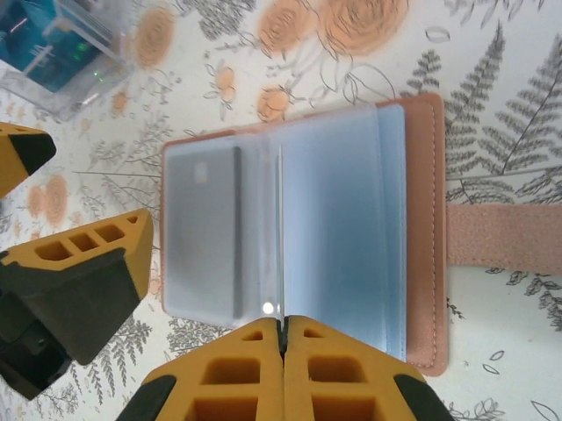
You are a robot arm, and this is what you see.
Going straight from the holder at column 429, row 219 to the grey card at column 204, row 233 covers 111 mm.
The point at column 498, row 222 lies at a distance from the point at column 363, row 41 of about 90 mm.
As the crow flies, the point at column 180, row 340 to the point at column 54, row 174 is 203 mm.
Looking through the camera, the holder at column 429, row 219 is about 127 mm away.
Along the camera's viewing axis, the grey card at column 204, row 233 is 182 mm out.
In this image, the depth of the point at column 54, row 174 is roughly 305 mm.
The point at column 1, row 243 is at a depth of 372 mm.
